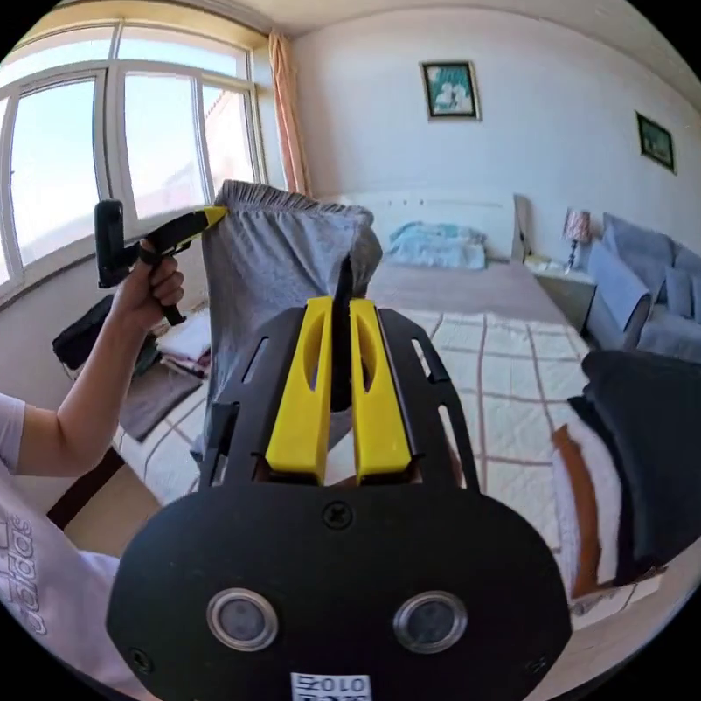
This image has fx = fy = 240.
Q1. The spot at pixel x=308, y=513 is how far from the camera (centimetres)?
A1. Maybe 4.7 cm.

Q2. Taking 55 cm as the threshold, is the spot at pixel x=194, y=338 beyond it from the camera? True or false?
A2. true

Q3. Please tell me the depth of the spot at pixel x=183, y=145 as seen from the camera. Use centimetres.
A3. Maybe 132.7 cm.

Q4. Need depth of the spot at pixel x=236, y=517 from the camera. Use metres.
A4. Around 0.044 m.

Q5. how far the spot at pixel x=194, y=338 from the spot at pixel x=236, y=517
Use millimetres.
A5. Around 1130 mm, point to point.

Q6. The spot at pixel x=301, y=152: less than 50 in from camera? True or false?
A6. false

